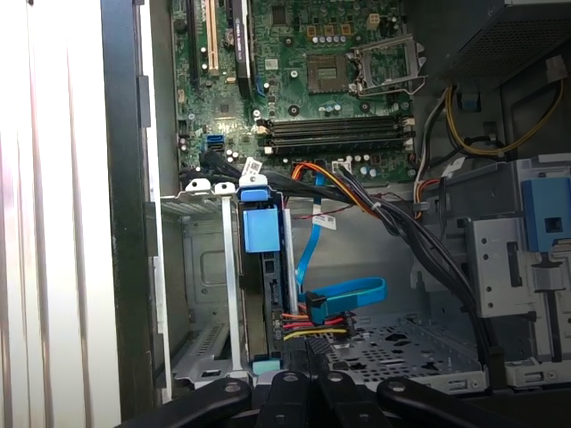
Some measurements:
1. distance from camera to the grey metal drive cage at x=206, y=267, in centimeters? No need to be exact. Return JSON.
{"answer_cm": 37}
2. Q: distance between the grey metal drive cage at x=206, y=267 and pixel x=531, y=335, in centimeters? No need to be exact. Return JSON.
{"answer_cm": 28}
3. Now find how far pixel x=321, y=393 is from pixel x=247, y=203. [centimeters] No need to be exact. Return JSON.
{"answer_cm": 13}
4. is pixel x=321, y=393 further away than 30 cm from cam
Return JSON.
{"answer": false}
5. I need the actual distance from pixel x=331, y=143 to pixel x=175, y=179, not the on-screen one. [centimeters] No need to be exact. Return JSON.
{"answer_cm": 15}
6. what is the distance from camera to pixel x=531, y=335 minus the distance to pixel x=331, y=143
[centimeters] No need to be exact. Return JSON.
{"answer_cm": -11}
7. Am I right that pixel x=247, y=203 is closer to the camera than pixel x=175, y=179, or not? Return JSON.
{"answer": true}
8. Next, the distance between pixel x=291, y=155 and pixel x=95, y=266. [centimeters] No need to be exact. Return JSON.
{"answer_cm": 23}
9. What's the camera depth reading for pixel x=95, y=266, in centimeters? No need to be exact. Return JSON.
{"answer_cm": 37}
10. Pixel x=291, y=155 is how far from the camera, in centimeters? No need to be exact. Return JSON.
{"answer_cm": 36}
